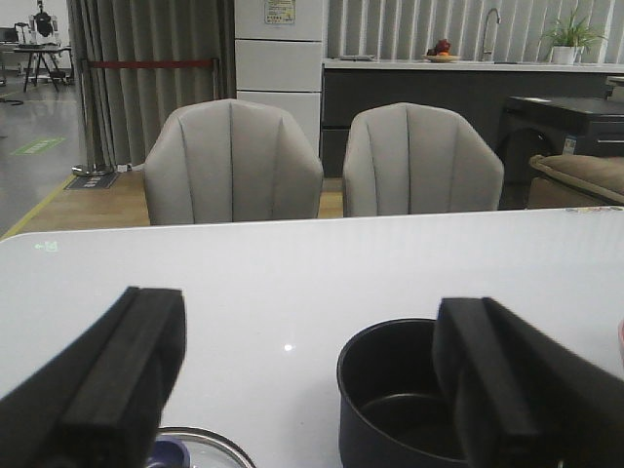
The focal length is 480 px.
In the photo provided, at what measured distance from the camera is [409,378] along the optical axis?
1.553 feet

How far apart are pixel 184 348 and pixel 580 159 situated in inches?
71.96

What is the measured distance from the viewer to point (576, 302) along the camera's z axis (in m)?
0.664

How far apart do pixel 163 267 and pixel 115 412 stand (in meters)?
0.684

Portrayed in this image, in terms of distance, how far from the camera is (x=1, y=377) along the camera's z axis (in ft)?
1.612

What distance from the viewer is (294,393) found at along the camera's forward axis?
0.477m

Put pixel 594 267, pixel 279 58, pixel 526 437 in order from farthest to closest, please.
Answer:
pixel 279 58 > pixel 594 267 > pixel 526 437

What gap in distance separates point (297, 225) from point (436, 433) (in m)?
0.510

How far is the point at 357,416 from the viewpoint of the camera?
1.126 feet

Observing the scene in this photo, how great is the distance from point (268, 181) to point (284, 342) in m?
0.793

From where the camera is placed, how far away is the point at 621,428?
66mm

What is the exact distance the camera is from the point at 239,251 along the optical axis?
2.574 ft

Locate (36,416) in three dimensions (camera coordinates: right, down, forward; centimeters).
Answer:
(-4.0, 2.9, 6.9)

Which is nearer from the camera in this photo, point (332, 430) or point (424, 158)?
point (332, 430)

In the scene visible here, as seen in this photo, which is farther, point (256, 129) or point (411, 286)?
point (256, 129)

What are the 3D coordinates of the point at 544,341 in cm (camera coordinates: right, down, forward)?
(4.1, 2.3, 8.5)

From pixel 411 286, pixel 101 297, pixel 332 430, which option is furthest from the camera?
pixel 411 286

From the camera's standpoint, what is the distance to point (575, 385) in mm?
74

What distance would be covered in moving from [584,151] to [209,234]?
154.8cm

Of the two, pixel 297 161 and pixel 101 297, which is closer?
pixel 101 297

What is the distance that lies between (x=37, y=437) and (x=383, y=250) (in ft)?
2.484

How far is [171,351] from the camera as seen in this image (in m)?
0.098

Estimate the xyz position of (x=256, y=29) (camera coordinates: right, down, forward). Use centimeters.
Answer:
(-31.8, -104.0, 273.7)
